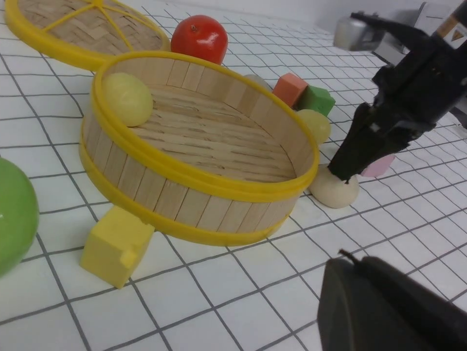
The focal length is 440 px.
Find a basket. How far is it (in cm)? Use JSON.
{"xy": [187, 178], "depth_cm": 31.7}
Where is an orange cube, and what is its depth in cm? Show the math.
Location: (291, 86)
Endpoints: (277, 81), (300, 96)
Size in the image = √((300 - 277)² + (96 - 81)²) = 27 px
Real size ≈ 3.9 cm
Depth = focal length · real size / size in the image = 440 · 3.9 / 27 = 63.6 cm
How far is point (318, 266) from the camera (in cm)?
38.4
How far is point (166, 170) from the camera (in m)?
0.318
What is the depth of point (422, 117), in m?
0.375
